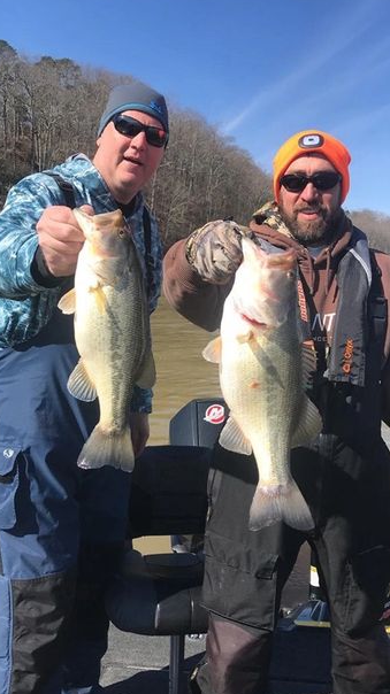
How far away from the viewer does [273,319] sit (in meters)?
2.10

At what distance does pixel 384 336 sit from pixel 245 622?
1443 mm

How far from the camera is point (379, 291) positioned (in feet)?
9.44

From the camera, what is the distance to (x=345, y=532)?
2.72 metres

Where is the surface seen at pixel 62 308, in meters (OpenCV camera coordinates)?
(-0.47, -0.14, 2.13)

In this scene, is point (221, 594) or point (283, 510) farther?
point (221, 594)

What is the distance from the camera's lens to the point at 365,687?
274cm

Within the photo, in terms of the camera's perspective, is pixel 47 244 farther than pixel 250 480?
No

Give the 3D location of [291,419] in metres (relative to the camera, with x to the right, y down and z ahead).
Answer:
(0.36, 0.27, 2.26)

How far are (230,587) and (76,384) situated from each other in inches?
47.4

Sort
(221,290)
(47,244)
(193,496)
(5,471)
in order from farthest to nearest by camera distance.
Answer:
(193,496)
(221,290)
(5,471)
(47,244)

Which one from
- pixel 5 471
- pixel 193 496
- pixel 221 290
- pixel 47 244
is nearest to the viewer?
pixel 47 244

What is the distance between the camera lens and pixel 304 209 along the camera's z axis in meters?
2.94

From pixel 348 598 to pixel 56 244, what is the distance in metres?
2.00

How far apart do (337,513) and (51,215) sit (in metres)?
1.77

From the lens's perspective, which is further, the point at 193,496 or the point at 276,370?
the point at 193,496

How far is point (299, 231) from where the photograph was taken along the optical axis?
2950 mm

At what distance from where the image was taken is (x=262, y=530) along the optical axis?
2665mm

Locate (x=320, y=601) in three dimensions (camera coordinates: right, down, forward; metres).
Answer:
(0.83, 1.69, 4.01)

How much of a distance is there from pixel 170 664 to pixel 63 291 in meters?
1.96

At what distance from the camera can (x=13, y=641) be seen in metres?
2.53

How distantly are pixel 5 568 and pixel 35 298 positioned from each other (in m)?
1.12

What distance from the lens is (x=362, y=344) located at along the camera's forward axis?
2.69 m
